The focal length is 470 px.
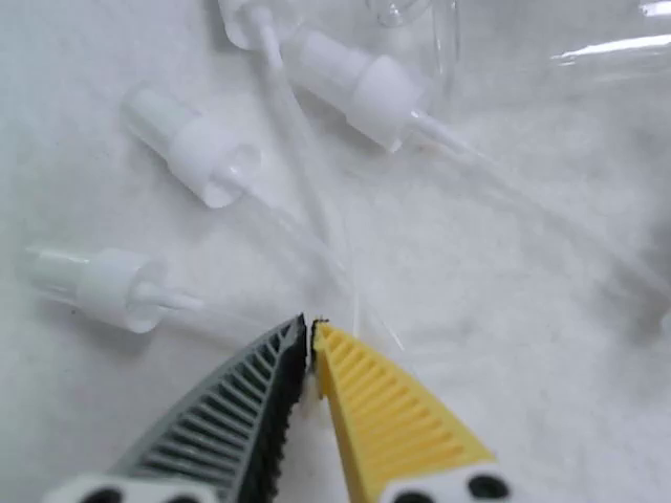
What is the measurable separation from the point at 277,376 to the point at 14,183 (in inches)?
5.42

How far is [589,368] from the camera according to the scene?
130 mm

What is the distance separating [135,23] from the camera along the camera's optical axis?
0.175 m

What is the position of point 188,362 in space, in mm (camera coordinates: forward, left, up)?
(151, 48, -34)

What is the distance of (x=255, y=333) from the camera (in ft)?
0.488

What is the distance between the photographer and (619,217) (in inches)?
5.28

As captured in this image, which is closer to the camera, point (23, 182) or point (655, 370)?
point (655, 370)

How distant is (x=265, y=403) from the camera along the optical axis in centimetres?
9.6

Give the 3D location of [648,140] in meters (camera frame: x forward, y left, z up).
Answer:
(0.135, -0.089, 0.032)

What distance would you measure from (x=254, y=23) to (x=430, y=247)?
0.323 feet

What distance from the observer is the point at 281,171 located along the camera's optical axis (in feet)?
0.512

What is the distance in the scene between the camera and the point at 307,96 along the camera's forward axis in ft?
0.519

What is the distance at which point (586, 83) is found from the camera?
0.463 ft

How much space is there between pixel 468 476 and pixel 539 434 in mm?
64

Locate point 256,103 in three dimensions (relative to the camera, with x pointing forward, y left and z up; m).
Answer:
(0.162, 0.028, 0.052)

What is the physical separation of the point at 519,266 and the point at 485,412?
0.042 meters

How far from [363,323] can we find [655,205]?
3.49 inches

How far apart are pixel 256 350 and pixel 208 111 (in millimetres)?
92

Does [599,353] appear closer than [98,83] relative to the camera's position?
Yes

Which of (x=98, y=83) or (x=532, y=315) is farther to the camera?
(x=98, y=83)

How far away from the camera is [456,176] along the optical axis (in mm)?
145
